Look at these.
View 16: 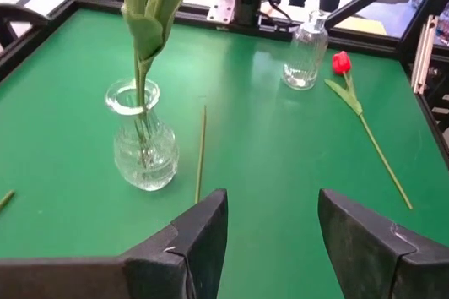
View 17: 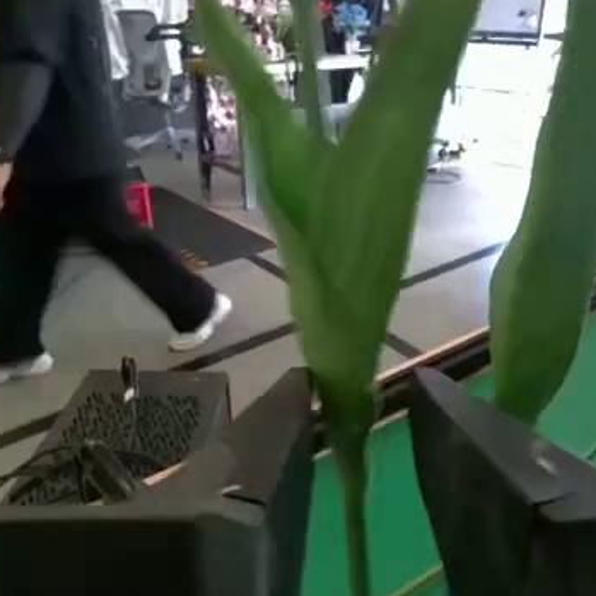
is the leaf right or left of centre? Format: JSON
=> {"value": "right"}
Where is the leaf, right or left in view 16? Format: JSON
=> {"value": "right"}
